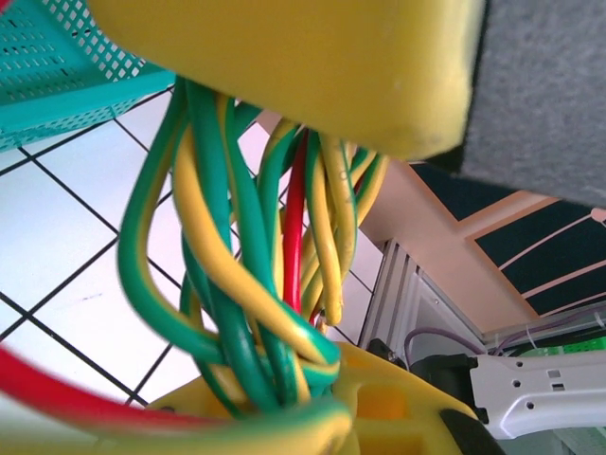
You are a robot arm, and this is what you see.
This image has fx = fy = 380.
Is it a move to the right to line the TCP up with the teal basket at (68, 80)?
No

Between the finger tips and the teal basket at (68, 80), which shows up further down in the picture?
The finger tips

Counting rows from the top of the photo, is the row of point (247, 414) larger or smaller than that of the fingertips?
Larger

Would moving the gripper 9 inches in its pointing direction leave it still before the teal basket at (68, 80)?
Yes

